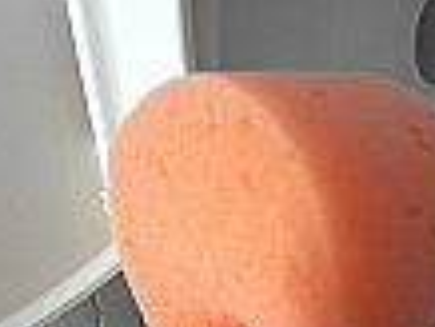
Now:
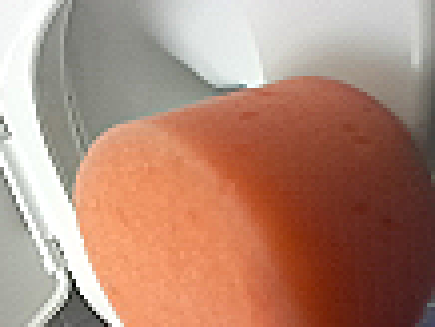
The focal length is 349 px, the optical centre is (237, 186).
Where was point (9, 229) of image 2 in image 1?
[66, 137]
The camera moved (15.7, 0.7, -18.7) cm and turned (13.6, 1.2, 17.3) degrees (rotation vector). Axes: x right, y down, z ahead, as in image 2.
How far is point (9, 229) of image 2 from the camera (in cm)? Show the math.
Same point in image 1: (66, 137)
Lens distortion: small
Without the rotation = (66, 137) rotated by (-13.6, -1.2, -17.3) degrees = (60, 274)
Parallax in x = 60 - 9 = 51 px
Pixels from centre = 60 - 237 = -177 px
Depth = (focal length · move right - pixels from centre · move ahead) / parallax = (349 · 15.7 - (-177) · (-18.7)) / 51 = (5479.3 - 3309.9) / 51 = 2169.4 / 51 = 42.5 cm
